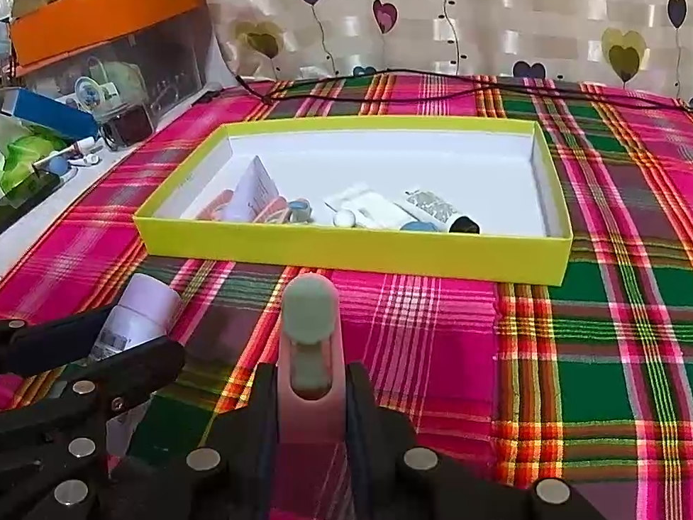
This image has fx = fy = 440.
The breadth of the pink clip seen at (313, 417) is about 0.018 m.
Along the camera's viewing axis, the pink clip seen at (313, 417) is 0.106 m out.
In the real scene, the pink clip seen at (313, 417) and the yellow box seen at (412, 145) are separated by 0.291 m, point to point.
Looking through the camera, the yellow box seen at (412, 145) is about 0.350 m away.
